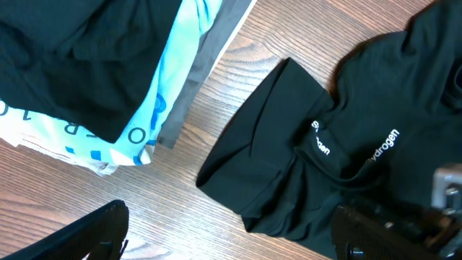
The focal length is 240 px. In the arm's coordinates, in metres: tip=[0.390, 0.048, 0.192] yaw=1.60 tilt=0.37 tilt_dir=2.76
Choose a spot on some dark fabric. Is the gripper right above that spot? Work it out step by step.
Dark fabric: at (82, 46)
Spot straight below the gripper: (206, 139)
Error right in the picture ≈ -0.089 m
Error up in the picture ≈ 0.082 m
Picture right, in the arm's axes = (cos(yaw), sin(yaw)) = (cos(1.60), sin(1.60)) = (-0.029, 1.000)
Picture up, in the arm's axes = (-sin(yaw), cos(yaw)) = (-1.000, -0.029)
Move = error right × picture right + error up × picture up = -0.089 × (-0.029, 1.000) + 0.082 × (-1.000, -0.029) = (-0.079, -0.091) m
Goal = tip + move = (0.390, 0.048) + (-0.079, -0.091) = (0.311, -0.043) m
Distance to move = √((-0.079)² + (-0.091)²) = 0.121 m
Lined up (within 0.02 m)? 0.121 ≥ 0.02, so no
